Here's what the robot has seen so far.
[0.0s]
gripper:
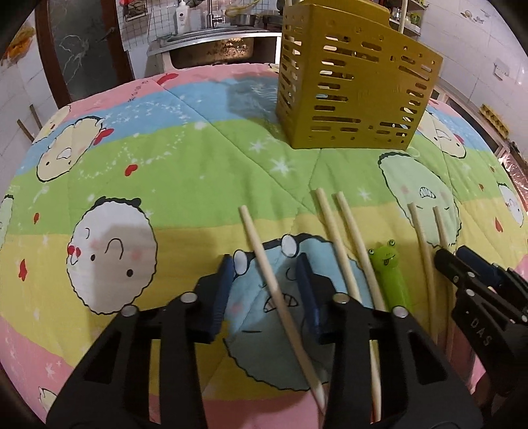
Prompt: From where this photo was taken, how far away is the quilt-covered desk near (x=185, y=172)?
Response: 15.7 centimetres.

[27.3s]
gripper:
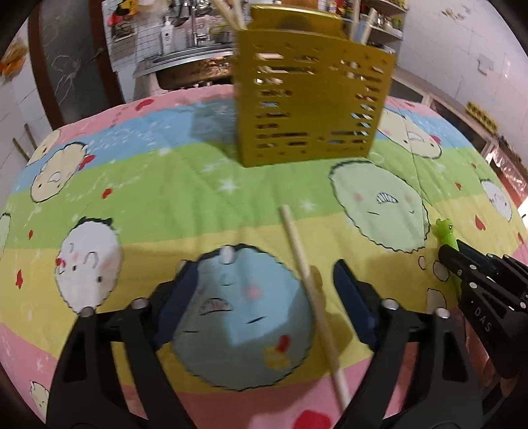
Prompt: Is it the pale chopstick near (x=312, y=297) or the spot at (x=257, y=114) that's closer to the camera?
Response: The pale chopstick near (x=312, y=297).

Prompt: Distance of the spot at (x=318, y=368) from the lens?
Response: 9.2 centimetres.

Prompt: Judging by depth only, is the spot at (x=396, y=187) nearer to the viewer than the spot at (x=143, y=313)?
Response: No.

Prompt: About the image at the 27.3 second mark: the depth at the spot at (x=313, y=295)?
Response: 12.0 centimetres.

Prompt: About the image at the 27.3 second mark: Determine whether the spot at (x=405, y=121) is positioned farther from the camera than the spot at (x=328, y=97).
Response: Yes.

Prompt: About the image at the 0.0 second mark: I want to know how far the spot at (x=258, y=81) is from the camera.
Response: 24.9 centimetres.

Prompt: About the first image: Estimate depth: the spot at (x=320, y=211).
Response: 14.2 centimetres.

